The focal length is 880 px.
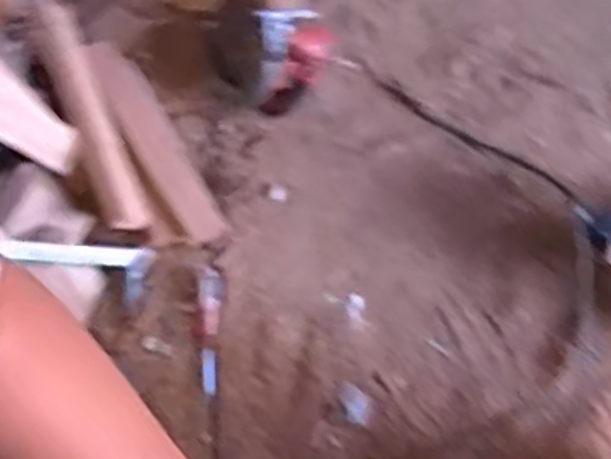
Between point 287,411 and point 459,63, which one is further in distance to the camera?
point 459,63

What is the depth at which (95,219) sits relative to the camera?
1.464 m

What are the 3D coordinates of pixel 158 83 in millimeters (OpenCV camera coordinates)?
(-271, -269, 1602)

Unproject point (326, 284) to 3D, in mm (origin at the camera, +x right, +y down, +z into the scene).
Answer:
(34, 91, 1455)

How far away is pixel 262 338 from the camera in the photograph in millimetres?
1432

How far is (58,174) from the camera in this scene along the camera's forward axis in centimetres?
144.9

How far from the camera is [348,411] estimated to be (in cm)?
140.0

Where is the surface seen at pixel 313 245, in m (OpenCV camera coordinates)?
(0.013, 0.026, 1.477)

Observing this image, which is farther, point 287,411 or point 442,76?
point 442,76

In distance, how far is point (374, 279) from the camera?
1454 mm

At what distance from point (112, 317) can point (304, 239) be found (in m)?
0.340

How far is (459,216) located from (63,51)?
75.2 cm

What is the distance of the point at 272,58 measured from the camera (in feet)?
4.716

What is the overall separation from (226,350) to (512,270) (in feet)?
1.607

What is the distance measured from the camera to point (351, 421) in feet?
4.581

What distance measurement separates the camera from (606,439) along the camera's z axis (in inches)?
51.31

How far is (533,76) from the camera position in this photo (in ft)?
5.248

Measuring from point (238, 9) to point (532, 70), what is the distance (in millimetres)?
550

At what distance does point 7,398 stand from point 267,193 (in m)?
1.151

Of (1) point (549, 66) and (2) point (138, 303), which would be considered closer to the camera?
(2) point (138, 303)

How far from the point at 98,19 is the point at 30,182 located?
36.8 centimetres
